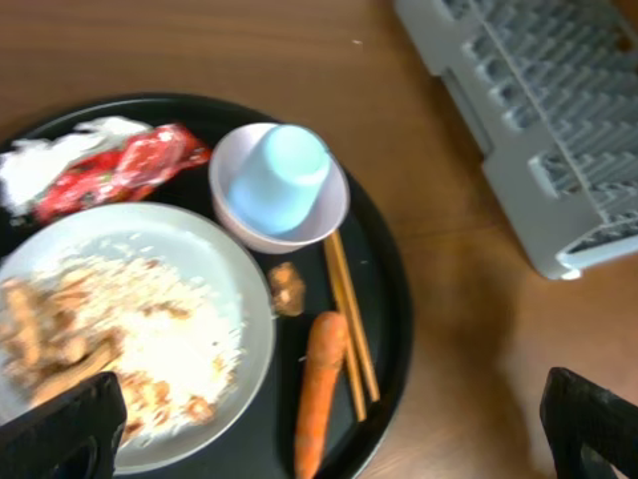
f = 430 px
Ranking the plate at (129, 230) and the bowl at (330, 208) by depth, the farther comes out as the bowl.
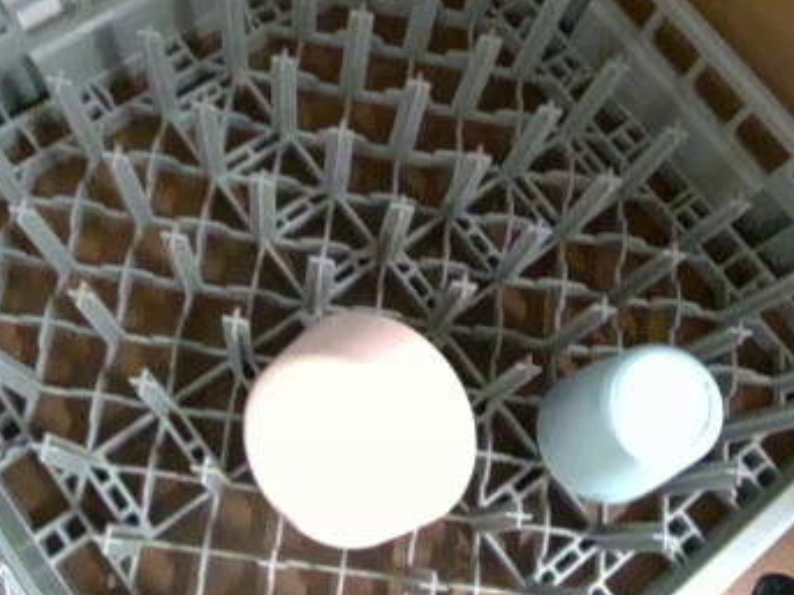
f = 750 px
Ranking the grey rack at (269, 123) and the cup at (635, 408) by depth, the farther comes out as the grey rack.
